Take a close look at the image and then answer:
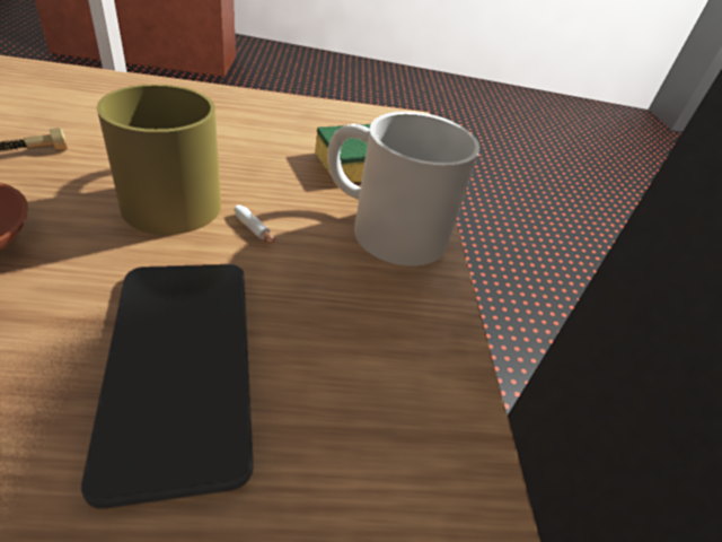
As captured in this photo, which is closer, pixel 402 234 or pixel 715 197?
pixel 402 234

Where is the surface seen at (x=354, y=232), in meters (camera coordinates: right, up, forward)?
(-0.005, 0.031, 0.391)

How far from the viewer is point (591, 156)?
238.8 centimetres

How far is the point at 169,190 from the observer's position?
33.5 cm

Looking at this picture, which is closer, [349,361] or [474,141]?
[349,361]

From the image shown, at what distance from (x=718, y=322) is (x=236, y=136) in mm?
560

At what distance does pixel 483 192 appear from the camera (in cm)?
198.2

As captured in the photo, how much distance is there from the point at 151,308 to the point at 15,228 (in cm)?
10.7

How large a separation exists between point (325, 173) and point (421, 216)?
14.7cm

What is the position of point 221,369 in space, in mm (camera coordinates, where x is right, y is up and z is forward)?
(-77, -55, 269)

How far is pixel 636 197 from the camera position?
2137mm

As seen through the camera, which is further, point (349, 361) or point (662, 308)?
point (662, 308)

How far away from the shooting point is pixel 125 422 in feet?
0.78

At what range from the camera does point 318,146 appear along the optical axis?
465 mm

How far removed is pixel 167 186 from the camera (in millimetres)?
333

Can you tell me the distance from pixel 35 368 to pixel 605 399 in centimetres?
72.9

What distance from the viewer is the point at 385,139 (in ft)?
1.22

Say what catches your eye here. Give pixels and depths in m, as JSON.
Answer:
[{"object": "phone", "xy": [174, 390], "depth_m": 0.256}, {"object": "plug", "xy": [253, 224], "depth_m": 0.368}, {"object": "mug", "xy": [407, 188], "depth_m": 0.327}]
